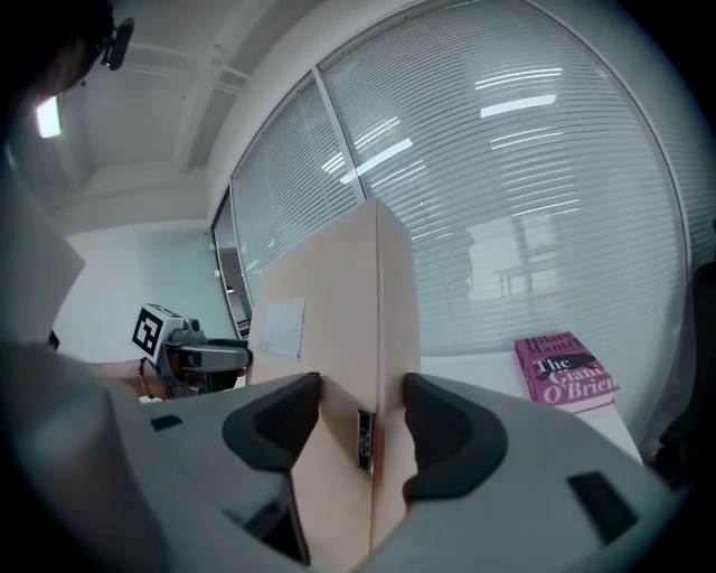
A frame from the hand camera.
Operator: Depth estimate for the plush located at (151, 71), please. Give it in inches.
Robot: not in the image
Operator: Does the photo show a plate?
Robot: nope
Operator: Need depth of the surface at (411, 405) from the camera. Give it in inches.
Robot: 3.1
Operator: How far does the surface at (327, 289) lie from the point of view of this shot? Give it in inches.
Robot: 4.2
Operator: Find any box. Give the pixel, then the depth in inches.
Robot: (335, 301), 4.0 inches
